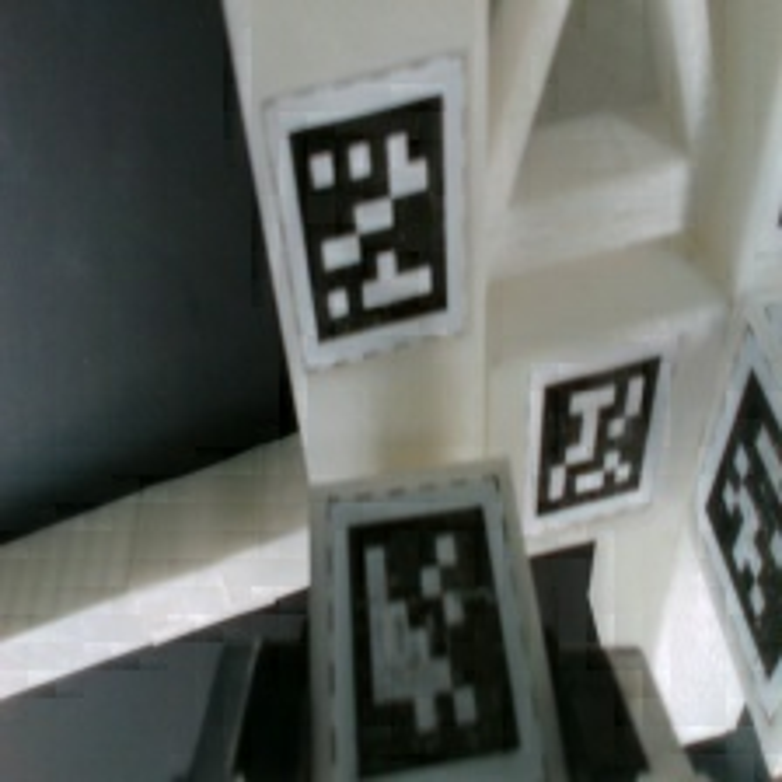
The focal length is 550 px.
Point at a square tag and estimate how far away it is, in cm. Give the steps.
Position in the image: (368, 176)
Edges: (284, 227), (463, 200)
Apparent size = √((463 − 284)² + (227 − 200)²) = 181 px
Actual size ≈ 2.6 cm
Distance from the camera = focal length × actual size / apparent size = 550 × 2.6 / 181 = 7.9 cm
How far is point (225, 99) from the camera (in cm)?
17.1
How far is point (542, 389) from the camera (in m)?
0.095
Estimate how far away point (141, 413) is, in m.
0.215
